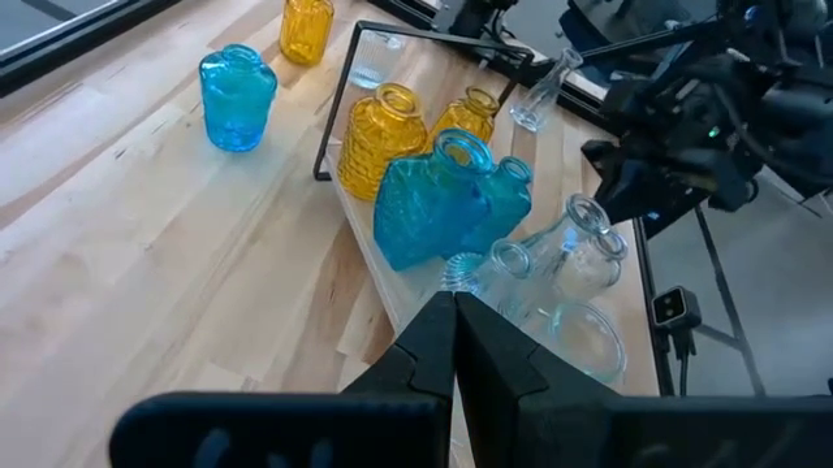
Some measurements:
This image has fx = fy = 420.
If a hook dragged the teal-blue vase located at [238, 79] horizontally until it reached the nearer side edge of the picture, would it move right or left?
A) left
B) right
A) left
Suppose wrapping paper unrolled sideways across the frame reached the teal-blue vase located at [238, 79] first and the amber vase located at [385, 135] second. Which edge, right or left, did it start at?
A) left
B) right
A) left
